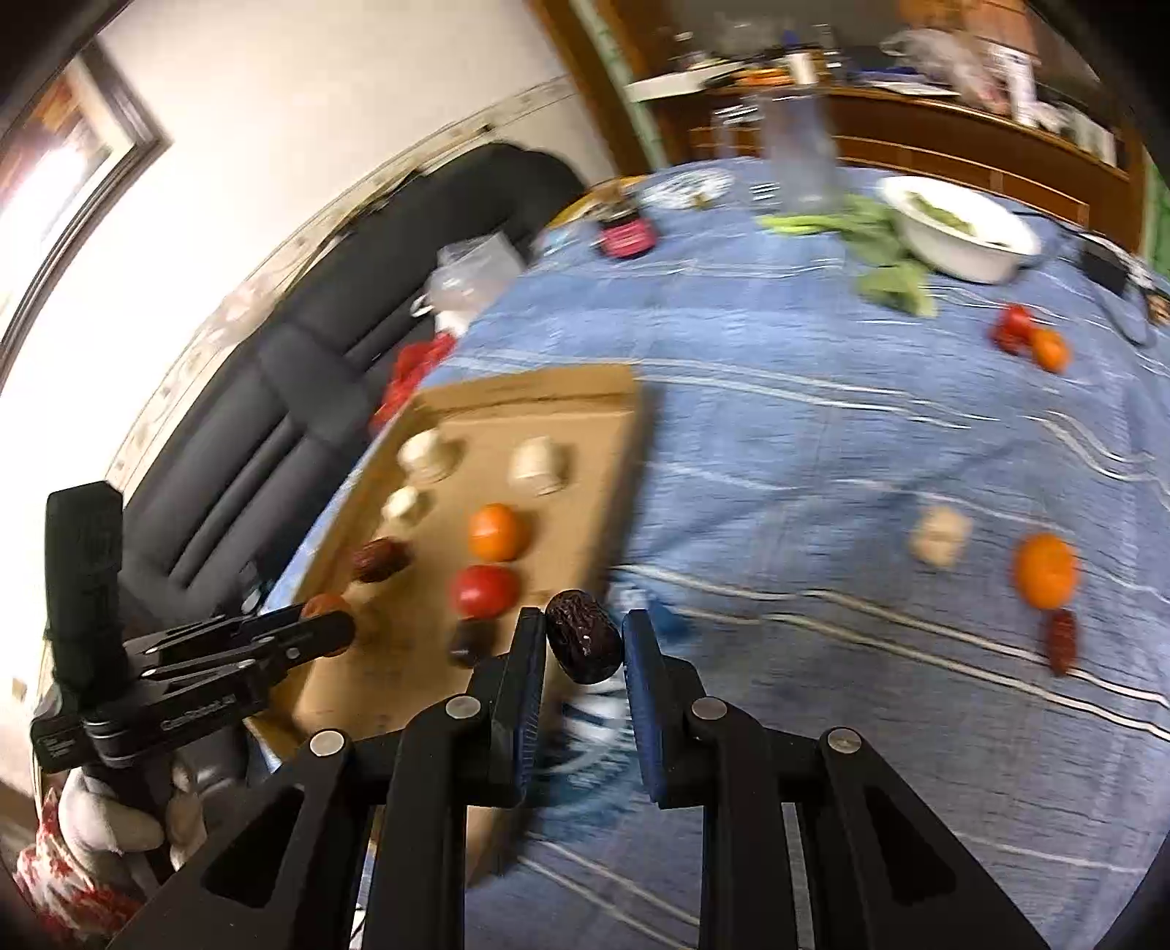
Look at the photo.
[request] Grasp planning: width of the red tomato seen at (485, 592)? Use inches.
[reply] 1.5 inches.
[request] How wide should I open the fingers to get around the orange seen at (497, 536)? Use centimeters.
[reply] 3.2 centimeters.
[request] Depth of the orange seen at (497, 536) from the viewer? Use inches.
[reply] 9.5 inches.
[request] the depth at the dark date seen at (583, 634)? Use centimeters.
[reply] 11.5 centimeters.
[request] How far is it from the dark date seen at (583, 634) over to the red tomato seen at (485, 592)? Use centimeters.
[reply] 12.5 centimeters.
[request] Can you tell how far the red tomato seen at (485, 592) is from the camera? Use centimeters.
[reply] 22.8 centimeters.
